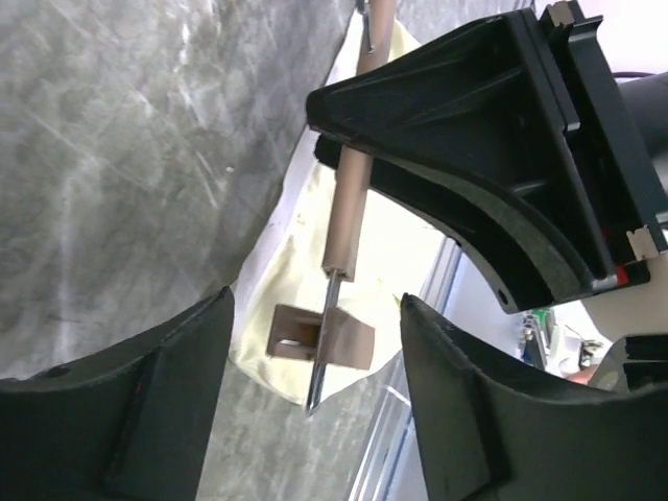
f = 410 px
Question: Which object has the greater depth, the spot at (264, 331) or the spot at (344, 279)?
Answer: the spot at (264, 331)

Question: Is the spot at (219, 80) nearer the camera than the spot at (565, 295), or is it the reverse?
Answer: the spot at (565, 295)

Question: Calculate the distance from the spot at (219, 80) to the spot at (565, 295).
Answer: ~18.5 cm

